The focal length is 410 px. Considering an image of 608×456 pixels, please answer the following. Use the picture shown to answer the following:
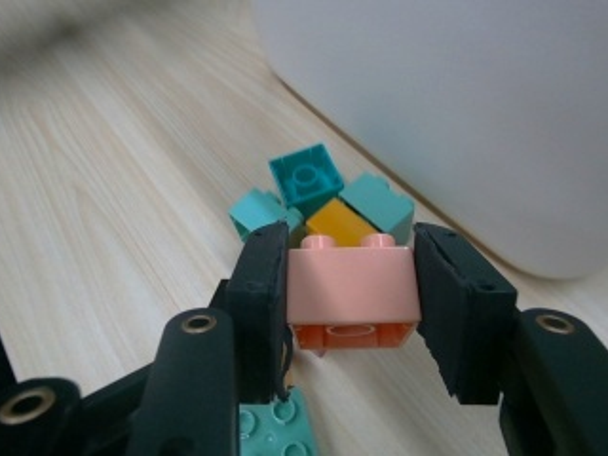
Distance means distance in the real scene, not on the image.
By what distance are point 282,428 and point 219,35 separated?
290 millimetres

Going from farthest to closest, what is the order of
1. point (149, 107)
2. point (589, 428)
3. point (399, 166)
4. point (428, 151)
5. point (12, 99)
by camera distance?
1. point (12, 99)
2. point (149, 107)
3. point (399, 166)
4. point (428, 151)
5. point (589, 428)

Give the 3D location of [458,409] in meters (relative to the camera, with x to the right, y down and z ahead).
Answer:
(0.065, 0.076, 0.170)

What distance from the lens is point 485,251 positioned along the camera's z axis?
0.204 meters

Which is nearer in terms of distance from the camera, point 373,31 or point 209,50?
point 373,31

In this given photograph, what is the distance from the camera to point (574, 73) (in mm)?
105

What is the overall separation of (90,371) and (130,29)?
28.0cm

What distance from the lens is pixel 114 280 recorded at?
0.222 meters

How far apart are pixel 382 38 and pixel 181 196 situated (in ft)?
0.479

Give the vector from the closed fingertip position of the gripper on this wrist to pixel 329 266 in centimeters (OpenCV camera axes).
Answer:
(-0.5, 0.3, -0.9)

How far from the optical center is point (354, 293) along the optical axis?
0.323ft

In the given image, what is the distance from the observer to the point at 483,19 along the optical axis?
0.383 feet

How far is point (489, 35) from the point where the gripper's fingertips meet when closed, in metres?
0.076

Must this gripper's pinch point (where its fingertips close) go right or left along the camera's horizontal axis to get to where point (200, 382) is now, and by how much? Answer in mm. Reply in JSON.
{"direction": "left", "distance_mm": 26}

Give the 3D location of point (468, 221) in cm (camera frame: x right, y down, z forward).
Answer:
(7.7, -0.3, 19.0)

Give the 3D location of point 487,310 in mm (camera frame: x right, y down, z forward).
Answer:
(32, 14, 71)

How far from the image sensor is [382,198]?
0.192 metres

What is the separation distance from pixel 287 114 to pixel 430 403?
0.621 ft

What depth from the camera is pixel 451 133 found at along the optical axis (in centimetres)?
16.1

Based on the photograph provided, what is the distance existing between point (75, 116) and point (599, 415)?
332 mm

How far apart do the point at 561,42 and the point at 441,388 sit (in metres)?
0.137

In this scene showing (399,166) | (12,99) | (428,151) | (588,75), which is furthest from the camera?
(12,99)

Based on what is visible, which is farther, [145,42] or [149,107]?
[145,42]

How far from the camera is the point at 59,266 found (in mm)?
231

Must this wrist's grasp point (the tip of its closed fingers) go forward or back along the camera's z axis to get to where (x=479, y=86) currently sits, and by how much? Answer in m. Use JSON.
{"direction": "forward", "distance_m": 0.021}

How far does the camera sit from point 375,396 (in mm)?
177

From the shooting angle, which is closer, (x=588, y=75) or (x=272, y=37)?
(x=588, y=75)
